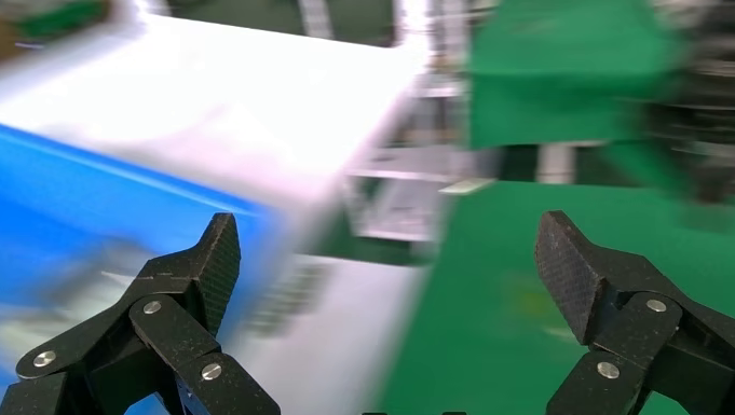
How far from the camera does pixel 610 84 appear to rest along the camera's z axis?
43.27 inches

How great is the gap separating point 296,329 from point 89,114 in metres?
0.446

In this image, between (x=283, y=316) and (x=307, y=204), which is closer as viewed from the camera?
(x=307, y=204)

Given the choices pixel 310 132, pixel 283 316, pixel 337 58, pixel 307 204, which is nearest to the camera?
pixel 307 204

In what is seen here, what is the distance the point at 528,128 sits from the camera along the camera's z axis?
1.218m

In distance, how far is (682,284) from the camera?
603 mm

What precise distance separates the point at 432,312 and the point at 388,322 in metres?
0.145

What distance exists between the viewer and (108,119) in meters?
0.540

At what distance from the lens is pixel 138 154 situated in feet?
1.596

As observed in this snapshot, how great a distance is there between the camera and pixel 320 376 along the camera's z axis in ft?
2.291

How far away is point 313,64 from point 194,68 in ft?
0.544

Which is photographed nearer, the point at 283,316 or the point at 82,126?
the point at 82,126

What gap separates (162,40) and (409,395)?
61.9cm

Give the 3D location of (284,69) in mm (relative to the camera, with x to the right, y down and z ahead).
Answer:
(-110, -182, 611)

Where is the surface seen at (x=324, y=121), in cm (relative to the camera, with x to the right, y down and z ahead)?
(-4.8, -9.5, 51.5)

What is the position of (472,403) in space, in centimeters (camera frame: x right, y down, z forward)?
(11.3, 21.4, 51.9)

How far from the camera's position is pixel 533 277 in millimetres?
650

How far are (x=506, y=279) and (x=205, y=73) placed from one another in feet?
1.624

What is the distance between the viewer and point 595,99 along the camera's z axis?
112.8 cm

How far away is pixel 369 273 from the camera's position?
2.804 ft

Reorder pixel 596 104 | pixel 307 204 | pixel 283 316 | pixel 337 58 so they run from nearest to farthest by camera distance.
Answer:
pixel 307 204, pixel 337 58, pixel 283 316, pixel 596 104

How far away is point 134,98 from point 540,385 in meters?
0.587

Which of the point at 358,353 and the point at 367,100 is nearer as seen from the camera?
the point at 367,100
